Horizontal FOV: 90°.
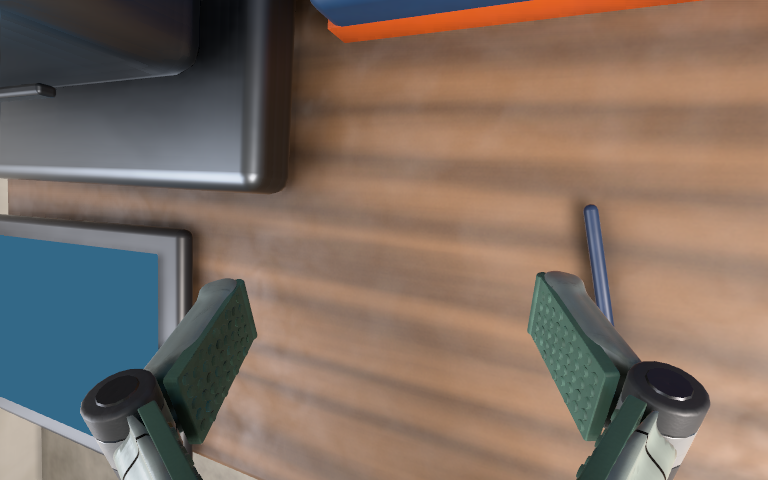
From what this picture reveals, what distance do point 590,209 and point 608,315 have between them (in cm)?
6.4

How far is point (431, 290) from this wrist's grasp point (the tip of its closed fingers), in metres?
0.15

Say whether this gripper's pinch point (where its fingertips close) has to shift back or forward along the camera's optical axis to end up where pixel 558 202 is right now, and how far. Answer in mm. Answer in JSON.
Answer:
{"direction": "forward", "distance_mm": 112}

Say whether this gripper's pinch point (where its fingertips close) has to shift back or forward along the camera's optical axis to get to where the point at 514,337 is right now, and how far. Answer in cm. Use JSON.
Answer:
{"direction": "forward", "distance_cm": 12.7}

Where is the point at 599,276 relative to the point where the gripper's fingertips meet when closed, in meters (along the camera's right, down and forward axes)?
(0.126, 0.000, 0.095)

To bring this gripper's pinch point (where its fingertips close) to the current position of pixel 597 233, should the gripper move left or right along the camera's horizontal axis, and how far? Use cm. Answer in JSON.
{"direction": "right", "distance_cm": 12.4}

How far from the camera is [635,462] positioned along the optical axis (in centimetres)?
7.1

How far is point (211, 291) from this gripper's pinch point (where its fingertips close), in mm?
58

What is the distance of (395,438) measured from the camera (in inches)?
11.88

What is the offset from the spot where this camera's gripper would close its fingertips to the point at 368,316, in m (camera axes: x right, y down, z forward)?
(-0.014, 0.038, 0.170)

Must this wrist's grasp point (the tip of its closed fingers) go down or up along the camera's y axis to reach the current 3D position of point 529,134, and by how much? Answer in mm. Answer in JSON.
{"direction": "up", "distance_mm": 90}

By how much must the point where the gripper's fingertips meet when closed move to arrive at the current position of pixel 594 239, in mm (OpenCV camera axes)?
(123, -22, 95)

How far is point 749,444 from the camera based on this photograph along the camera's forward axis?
0.706 feet

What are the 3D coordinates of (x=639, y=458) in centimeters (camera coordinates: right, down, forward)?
(4.9, 4.2, 7.4)

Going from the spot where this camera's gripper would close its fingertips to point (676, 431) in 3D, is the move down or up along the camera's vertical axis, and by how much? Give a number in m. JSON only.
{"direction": "down", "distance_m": 0.017}

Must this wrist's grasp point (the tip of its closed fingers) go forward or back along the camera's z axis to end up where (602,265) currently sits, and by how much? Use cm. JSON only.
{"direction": "forward", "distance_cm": 9.5}

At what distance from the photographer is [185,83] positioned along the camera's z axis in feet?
0.99

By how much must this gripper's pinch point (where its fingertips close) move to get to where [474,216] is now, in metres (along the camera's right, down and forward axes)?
(0.061, -0.038, 0.133)
